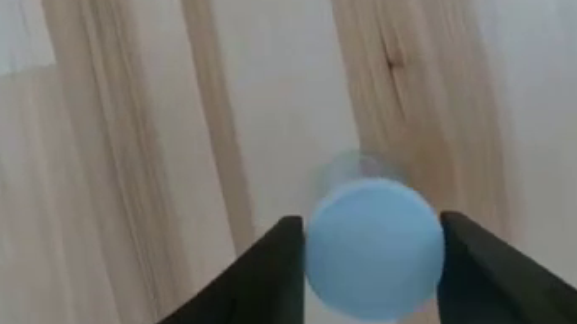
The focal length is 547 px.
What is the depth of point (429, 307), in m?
0.16
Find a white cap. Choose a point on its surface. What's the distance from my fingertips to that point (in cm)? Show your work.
Where the fingertips would meet: at (365, 237), depth: about 10.9 cm
White cap: at (373, 250), depth: about 9.5 cm
Ahead = object depth - fingertip depth = 9.5 - 10.9 = -1.4 cm
Right of the fingertips: about 0.0 cm
Down from the fingertips: about 0.0 cm
Straight-line distance = sqrt(ahead^2 + right^2 + down^2) = sqrt((-1.4)^2 + 0.0^2 + 0.0^2) = 1.4 cm
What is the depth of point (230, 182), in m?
0.16
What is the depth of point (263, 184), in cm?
16.3
